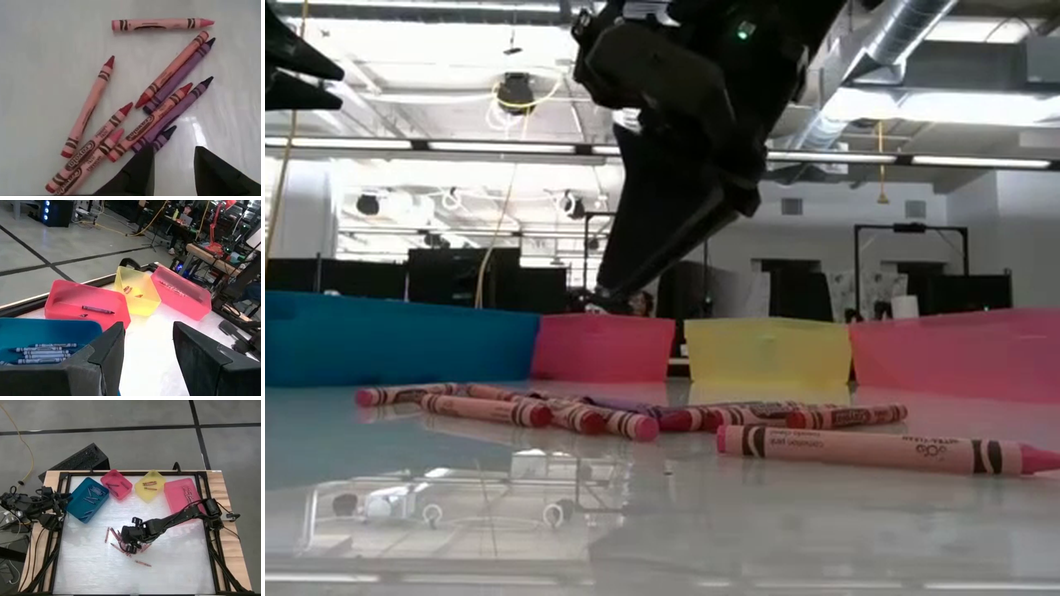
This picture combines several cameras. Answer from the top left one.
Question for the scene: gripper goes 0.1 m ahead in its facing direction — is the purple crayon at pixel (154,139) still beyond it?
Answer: No.
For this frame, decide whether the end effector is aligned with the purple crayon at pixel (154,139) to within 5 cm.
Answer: Yes.
